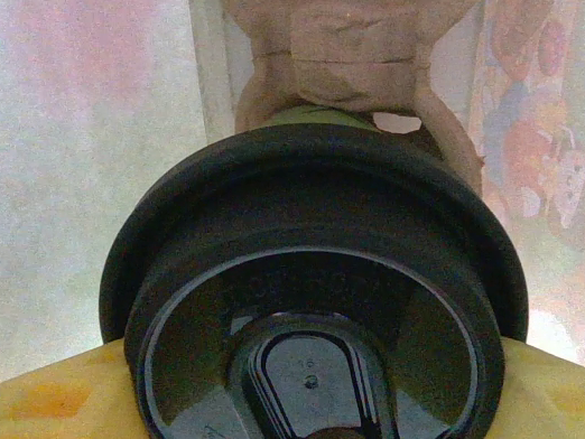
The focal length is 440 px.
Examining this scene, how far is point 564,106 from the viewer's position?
18.1 cm

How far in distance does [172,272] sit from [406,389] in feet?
0.150

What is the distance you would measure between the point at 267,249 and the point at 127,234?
3.2 centimetres

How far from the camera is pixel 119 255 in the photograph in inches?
3.38

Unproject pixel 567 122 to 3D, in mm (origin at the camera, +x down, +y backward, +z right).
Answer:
(-42, -184, 120)

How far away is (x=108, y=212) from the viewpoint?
0.758 ft

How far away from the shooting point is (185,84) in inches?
7.78

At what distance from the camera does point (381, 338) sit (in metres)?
0.075

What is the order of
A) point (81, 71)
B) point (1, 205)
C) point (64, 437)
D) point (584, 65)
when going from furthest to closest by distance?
1. point (1, 205)
2. point (81, 71)
3. point (584, 65)
4. point (64, 437)

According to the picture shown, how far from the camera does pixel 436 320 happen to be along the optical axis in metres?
0.073

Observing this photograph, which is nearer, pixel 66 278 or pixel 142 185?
pixel 142 185

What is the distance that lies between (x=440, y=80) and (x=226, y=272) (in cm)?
14.8

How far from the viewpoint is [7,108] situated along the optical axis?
0.686 feet

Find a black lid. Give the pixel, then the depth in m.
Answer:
(315, 273), 0.072 m

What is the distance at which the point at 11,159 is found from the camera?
0.222 m

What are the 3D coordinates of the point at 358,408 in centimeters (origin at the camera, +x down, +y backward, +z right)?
(3.5, -8.1, 1.2)

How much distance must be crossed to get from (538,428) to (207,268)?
57 mm

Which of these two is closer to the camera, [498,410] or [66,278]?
[498,410]
